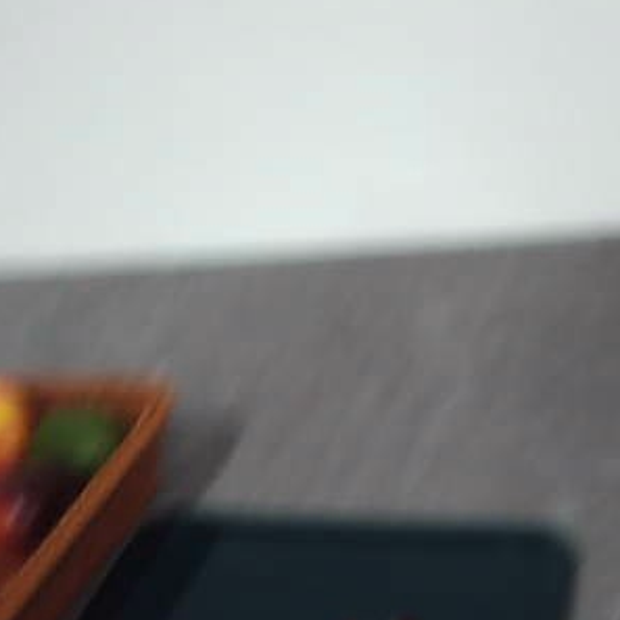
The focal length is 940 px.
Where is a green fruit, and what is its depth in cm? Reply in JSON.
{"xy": [76, 437], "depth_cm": 57.4}
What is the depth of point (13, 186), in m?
0.90
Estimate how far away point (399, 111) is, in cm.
74.3
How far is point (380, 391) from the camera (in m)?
0.65
